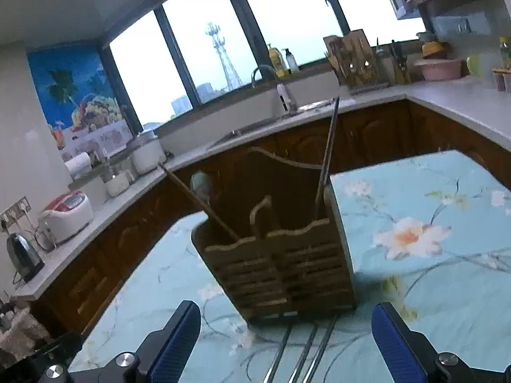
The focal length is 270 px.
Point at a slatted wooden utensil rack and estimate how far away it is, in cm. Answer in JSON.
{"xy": [289, 262], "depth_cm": 27.1}
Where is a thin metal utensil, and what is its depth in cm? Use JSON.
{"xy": [279, 354], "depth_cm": 27.2}
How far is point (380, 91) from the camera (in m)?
1.347
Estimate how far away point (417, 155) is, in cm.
127.4
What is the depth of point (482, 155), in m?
0.552
